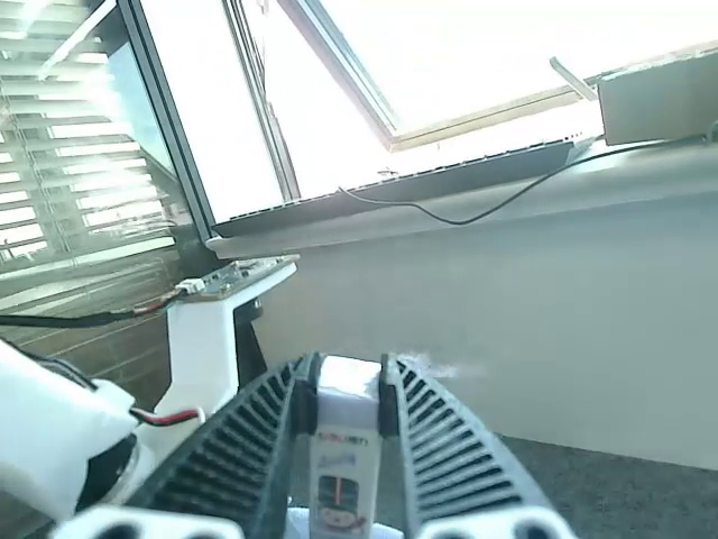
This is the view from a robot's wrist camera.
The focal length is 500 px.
When point (46, 252) and point (480, 247) are compared by distance to the camera, the closer is point (480, 247).
The straight-line distance between point (434, 211) and point (480, 247) is 5.7 cm.
The distance from the camera to point (246, 233) comes out to 67.6 cm.
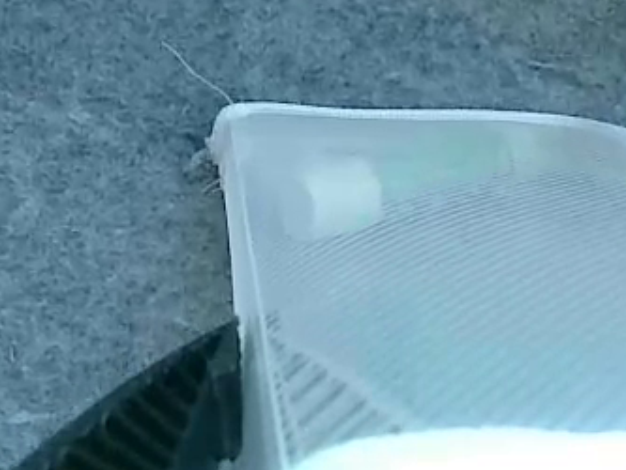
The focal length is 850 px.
The straight-line distance between point (461, 25) and point (442, 2) is 0.9 cm.
The distance from the camera to point (442, 2) comes out to 26.1 cm.
